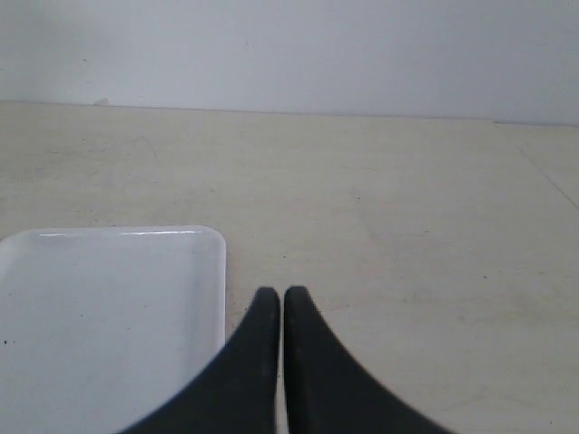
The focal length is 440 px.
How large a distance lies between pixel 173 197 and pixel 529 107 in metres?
0.522

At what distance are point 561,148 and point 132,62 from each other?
1.921ft

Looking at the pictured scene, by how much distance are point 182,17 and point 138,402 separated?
0.467 meters

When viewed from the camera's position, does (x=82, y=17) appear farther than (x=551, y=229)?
Yes

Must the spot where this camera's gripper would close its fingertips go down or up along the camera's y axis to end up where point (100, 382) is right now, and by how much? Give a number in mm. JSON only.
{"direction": "down", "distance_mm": 85}

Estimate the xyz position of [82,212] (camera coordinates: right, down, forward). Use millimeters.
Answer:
(-198, 13, 434)

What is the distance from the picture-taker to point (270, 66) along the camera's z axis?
0.613 meters

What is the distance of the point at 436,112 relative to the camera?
2.152ft

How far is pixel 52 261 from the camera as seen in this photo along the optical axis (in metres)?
0.374

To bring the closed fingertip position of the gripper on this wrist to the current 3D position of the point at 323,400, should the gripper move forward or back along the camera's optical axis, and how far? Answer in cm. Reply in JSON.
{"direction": "back", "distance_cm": 5.2}

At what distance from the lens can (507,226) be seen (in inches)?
17.60

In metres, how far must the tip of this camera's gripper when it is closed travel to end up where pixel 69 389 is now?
0.228

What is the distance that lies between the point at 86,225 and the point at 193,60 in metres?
0.291

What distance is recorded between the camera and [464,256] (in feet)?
1.332

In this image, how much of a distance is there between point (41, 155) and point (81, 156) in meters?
0.045

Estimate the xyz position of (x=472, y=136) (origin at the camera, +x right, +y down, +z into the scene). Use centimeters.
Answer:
(25.3, -8.5, 61.4)

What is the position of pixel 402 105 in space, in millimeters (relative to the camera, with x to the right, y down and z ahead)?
(166, -136, 649)

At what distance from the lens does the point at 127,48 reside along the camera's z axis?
59.7 cm

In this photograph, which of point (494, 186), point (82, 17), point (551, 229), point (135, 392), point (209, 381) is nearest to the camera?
point (209, 381)

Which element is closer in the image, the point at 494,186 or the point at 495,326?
the point at 495,326

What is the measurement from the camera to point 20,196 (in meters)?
0.451

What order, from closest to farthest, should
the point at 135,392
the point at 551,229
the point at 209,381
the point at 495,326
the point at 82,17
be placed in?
the point at 209,381 → the point at 135,392 → the point at 495,326 → the point at 551,229 → the point at 82,17

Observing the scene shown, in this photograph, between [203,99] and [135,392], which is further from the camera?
[203,99]

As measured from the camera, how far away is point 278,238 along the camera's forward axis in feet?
1.359

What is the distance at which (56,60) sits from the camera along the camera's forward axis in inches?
23.86

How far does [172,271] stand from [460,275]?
0.244 meters

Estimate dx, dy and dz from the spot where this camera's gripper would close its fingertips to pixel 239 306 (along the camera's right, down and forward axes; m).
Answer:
(-0.037, 0.051, 0.224)
